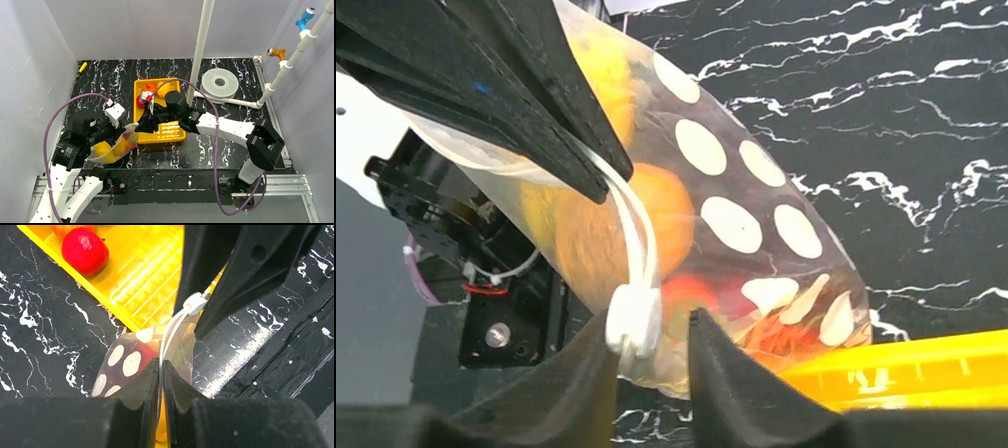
<question>Give me the depth of the white slider located at 635,318.</question>
<answer>About 122 millimetres</answer>
<question>What's the horizontal offset of the white slider located at 635,318 from the tool tip in this view?</question>
<answer>Right 2 millimetres</answer>
